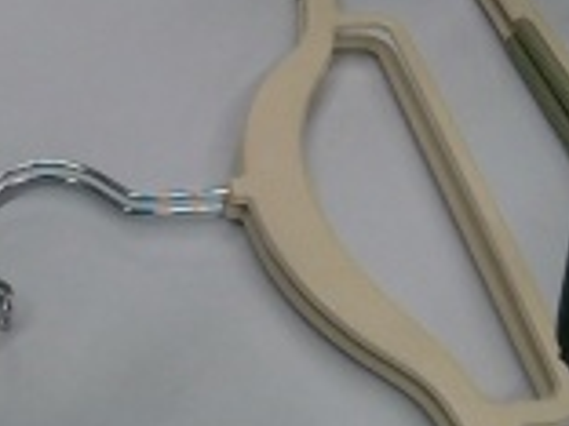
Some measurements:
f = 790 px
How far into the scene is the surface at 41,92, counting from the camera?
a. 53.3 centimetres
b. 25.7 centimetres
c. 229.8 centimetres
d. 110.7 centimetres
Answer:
b
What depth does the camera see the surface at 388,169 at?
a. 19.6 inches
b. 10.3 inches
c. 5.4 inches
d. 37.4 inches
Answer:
b
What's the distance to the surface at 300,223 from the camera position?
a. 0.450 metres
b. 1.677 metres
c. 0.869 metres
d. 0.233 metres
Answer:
d
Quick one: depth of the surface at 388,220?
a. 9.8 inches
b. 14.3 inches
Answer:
a
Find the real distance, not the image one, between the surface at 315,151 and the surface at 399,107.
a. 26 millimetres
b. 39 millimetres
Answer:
b
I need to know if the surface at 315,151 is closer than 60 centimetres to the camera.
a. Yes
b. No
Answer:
a
